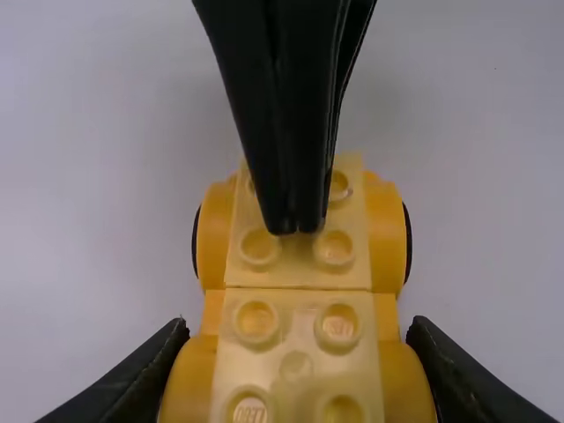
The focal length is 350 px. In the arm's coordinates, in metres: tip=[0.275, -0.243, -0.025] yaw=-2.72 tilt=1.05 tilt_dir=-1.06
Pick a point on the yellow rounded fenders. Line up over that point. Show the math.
Yellow rounded fenders: at (189, 384)
Going straight down, the gripper lands at: (291, 339)
Error right in the picture ≈ -0.016 m
Error up in the picture ≈ -0.015 m
Picture right, in the arm's axes = (cos(yaw), sin(yaw)) = (cos(-2.72), sin(-2.72)) = (-0.912, -0.409)
Picture up, in the arm's axes = (-sin(yaw), cos(yaw)) = (0.409, -0.912)
Move = error right × picture right + error up × picture up = -0.016 × (-0.912, -0.409) + (-0.015) × (0.409, -0.912) = (0.008, 0.020) m
New position = tip + move = (0.275, -0.243) + (0.008, 0.020) = (0.283, -0.223) m
Distance to move = √(0.008² + 0.020²) = 0.022 m
Lined up to begin with (within 0.02 m)? 0.022 ≥ 0.02, so no
